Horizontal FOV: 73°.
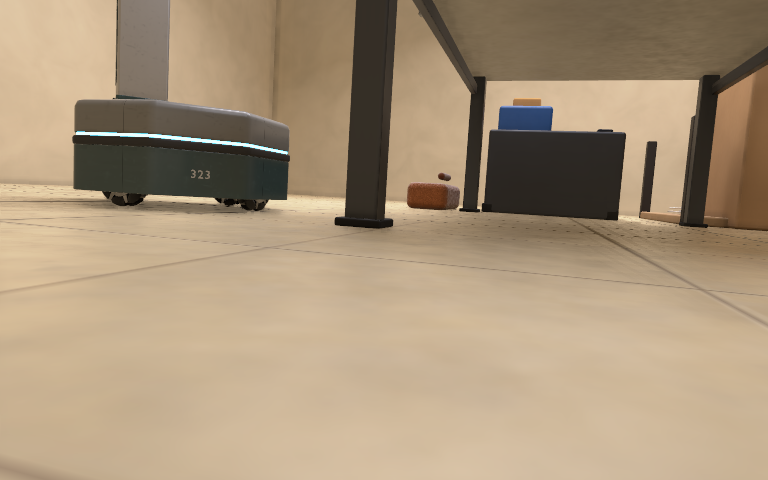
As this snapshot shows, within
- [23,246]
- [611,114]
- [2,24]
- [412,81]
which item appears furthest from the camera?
[412,81]

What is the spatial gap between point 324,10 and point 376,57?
4.80 meters

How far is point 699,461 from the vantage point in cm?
14.9

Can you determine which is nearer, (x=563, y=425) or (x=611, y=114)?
(x=563, y=425)

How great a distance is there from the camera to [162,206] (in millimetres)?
1408

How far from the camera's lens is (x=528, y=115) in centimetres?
295.6

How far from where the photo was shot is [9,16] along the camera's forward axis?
281.8 centimetres

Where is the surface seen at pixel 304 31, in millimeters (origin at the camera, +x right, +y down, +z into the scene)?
(-835, -2189, 5421)

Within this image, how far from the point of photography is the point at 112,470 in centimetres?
12.7

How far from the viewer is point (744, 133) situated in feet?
8.02

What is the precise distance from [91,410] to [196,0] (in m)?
4.81

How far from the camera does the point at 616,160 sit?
8.808 ft

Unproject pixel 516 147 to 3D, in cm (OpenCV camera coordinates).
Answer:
(72.5, -50.6, 282.4)

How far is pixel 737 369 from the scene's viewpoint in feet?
0.79

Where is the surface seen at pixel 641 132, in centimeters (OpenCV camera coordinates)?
(228.1, -95.2, 457.3)

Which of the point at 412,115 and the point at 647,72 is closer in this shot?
the point at 647,72

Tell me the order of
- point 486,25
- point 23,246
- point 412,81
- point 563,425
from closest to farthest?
point 563,425
point 23,246
point 486,25
point 412,81

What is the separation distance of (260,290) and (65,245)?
292mm

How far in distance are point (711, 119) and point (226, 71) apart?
154.33 inches

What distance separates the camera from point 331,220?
1225 mm

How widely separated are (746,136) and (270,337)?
2.85m

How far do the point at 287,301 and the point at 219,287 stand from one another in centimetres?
6.2

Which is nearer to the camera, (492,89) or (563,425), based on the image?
(563,425)
